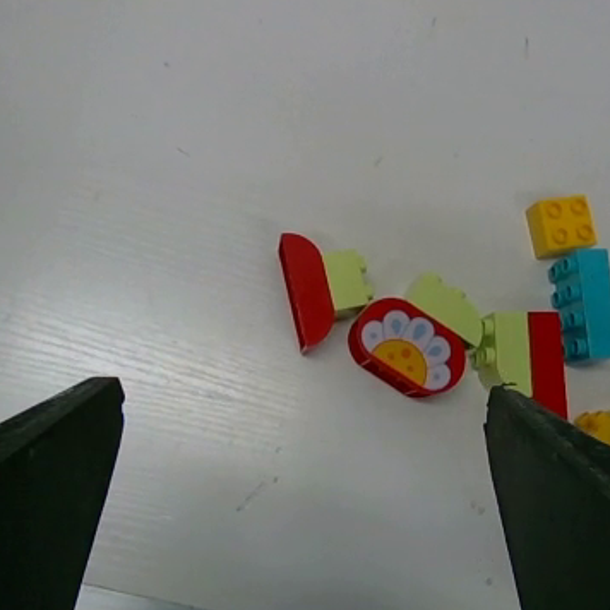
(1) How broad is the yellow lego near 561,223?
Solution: Measured across, the yellow lego near 561,223 comes to 3.6 cm.
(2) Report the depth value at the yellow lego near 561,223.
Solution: The camera's distance to the yellow lego near 561,223 comes out to 39.7 cm.
